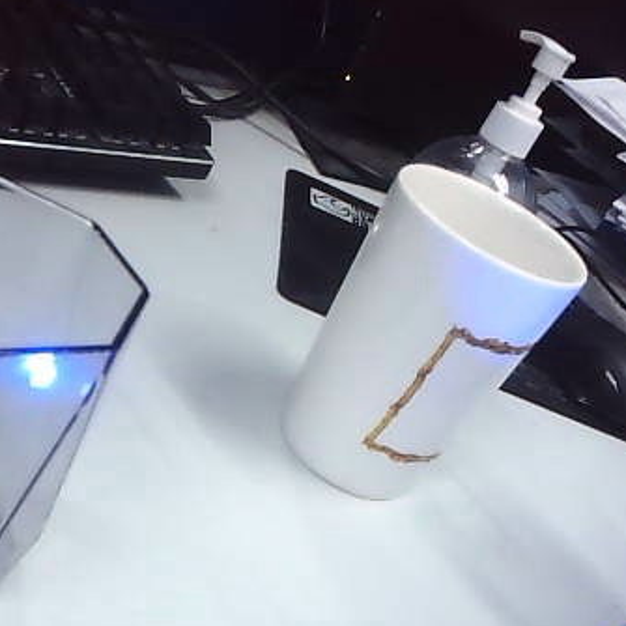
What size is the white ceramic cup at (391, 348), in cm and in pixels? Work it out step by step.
Physical size ≈ 14.1 cm
Opposite edges: (299, 458), (516, 201)
Size in the image = sqrt((516 - 299)^2 + (458 - 201)^2) = 336 px
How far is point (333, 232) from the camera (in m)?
0.580
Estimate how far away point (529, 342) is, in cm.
32.4
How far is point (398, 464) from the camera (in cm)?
35.6
